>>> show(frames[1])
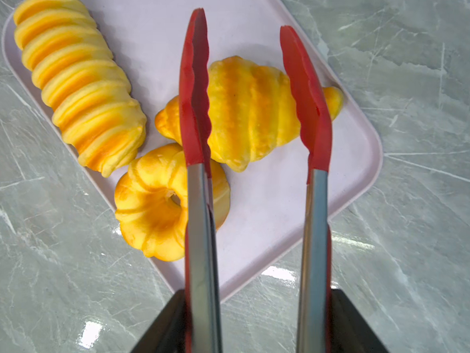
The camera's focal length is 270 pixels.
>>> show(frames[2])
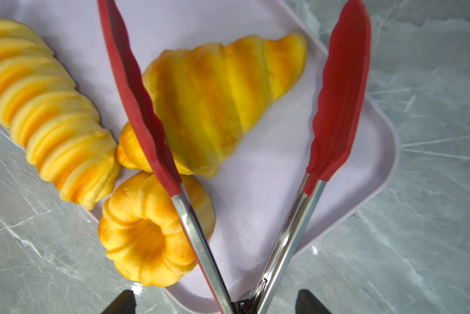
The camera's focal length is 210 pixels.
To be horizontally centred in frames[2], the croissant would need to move right.
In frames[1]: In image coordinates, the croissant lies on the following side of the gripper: left.
